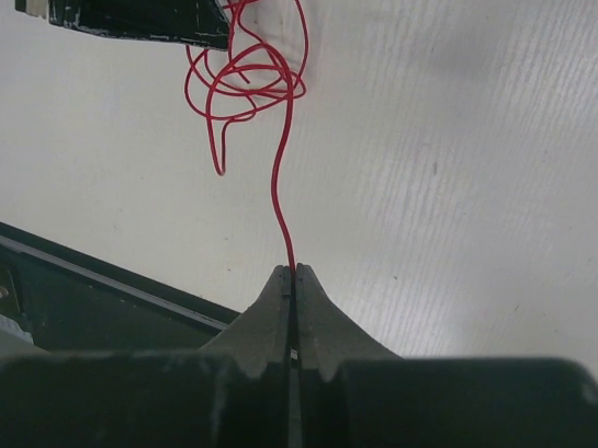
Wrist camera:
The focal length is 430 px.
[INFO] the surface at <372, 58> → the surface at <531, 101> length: 90 mm
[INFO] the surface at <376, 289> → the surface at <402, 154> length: 105 mm
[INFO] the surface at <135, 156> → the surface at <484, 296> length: 281 mm
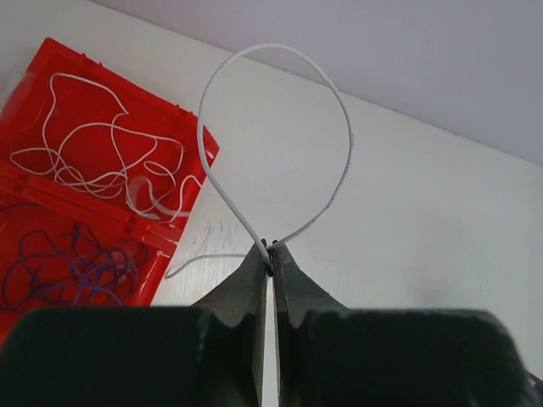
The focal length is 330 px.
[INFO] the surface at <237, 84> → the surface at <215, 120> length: 59 mm
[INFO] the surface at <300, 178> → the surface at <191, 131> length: 179 mm
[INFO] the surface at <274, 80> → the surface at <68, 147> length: 266 mm
